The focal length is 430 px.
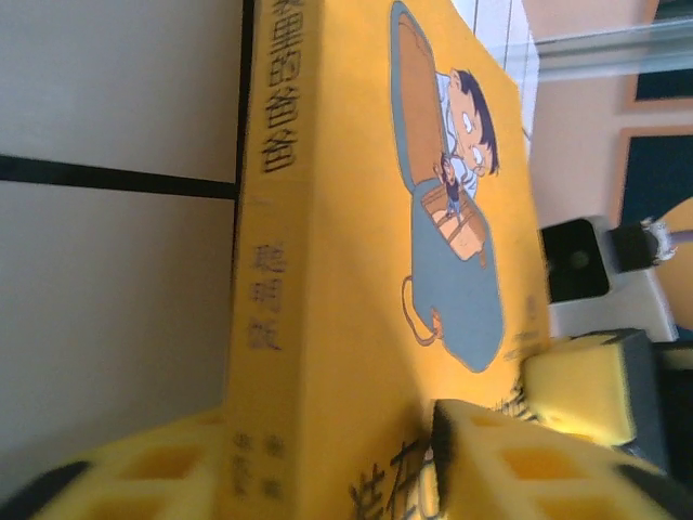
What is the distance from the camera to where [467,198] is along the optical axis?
0.416 ft

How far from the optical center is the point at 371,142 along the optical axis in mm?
85

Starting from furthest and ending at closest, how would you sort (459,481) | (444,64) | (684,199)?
(684,199) → (444,64) → (459,481)

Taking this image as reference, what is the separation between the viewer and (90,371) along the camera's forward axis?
80mm

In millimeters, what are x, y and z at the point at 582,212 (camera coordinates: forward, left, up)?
(573, -320, 67)

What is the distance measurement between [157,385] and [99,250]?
0.03m

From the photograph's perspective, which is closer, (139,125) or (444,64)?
(139,125)

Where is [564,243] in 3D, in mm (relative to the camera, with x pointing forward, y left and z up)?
(223, -115, 10)

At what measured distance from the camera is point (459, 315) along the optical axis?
4.38 inches

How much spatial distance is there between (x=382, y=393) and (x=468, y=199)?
0.235 feet

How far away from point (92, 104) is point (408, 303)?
71 millimetres

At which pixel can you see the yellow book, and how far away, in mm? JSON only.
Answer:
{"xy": [347, 272], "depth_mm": 72}

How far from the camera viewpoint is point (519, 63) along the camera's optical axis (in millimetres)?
409

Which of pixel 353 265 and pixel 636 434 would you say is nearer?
pixel 353 265

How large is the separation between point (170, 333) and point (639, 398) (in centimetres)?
15.7

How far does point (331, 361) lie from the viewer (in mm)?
66

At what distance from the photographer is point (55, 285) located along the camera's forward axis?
0.07 metres

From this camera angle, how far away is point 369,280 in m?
0.08
